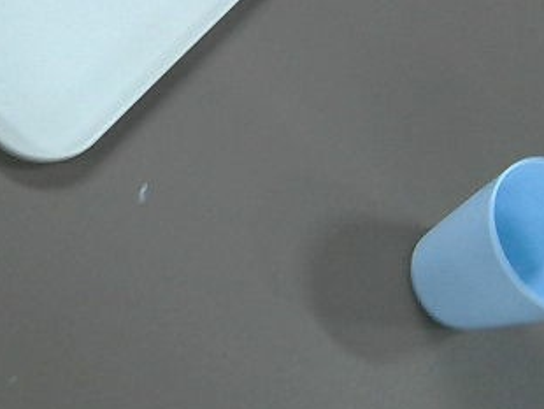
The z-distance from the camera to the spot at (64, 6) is 0.44 m.
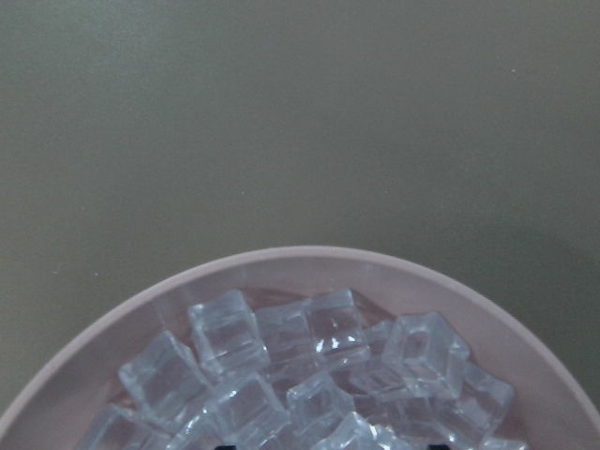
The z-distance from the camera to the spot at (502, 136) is 0.27 m.
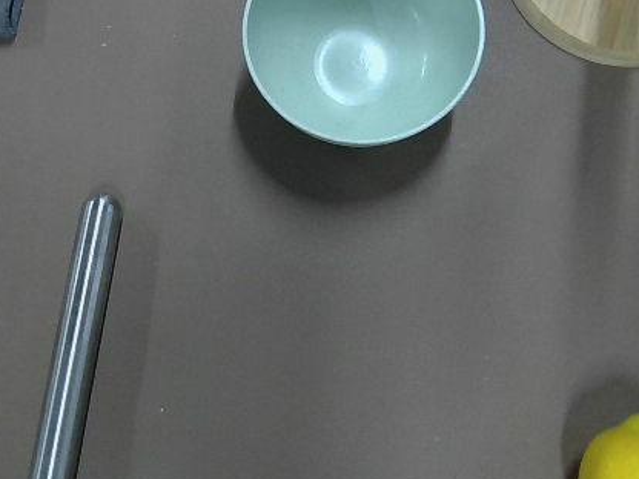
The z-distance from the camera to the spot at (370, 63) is 0.44 m.
